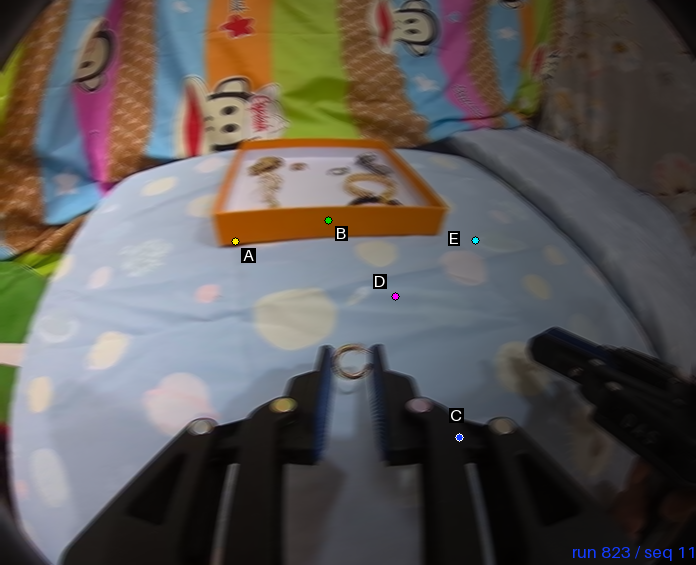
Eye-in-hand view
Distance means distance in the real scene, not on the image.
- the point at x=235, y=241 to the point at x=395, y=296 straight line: 5.4 in
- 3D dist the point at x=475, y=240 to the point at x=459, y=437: 9.5 in
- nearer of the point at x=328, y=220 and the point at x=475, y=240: The point at x=328, y=220
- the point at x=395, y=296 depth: 7.8 in
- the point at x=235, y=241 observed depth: 8.5 in
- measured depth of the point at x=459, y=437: 2.4 in
